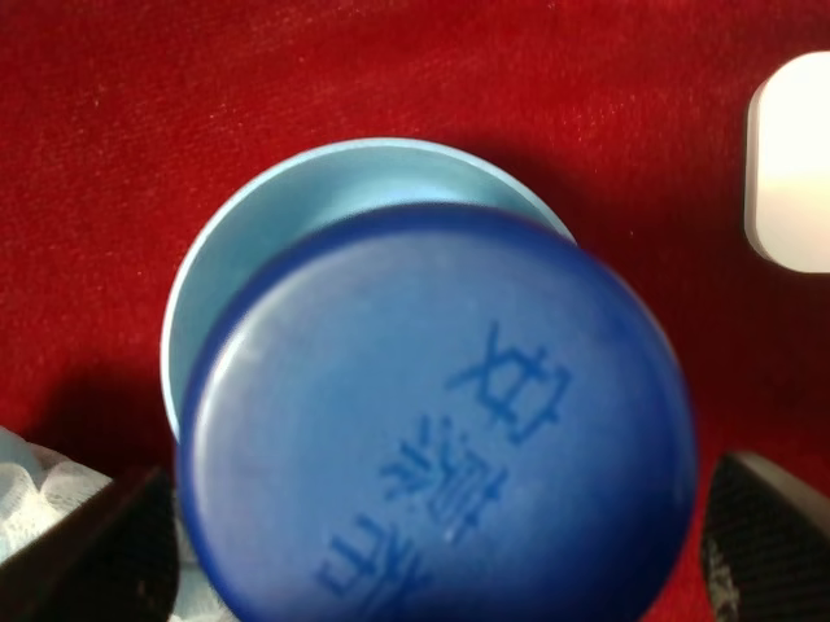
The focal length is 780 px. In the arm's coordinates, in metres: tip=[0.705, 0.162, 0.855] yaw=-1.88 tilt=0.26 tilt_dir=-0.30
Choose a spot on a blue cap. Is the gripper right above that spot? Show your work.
Blue cap: pixel (436, 421)
Where the gripper would land: (432, 353)
Error right in the picture: about -0.002 m
Error up in the picture: about 0.028 m, after correcting for the viewing angle (in raw pixels, the point is below the landing spot)
Picture right, in the arm's axes = (cos(yaw), sin(yaw)) = (cos(-1.88), sin(-1.88)) = (-0.304, -0.953)
Picture up, in the arm's axes = (-sin(yaw), cos(yaw)) = (0.953, -0.304)
Move = error right * picture right + error up * picture up = -0.002 * (-0.304, -0.953) + 0.028 * (0.953, -0.304) = (0.027, -0.007) m
Goal = tip + move = (0.705, 0.162) + (0.027, -0.007) = (0.732, 0.155) m
Distance to move = sqrt(0.027^2 + (-0.007)^2) = 0.028 m
Lined up (within 0.02 m)? 0.028 >= 0.02, so no
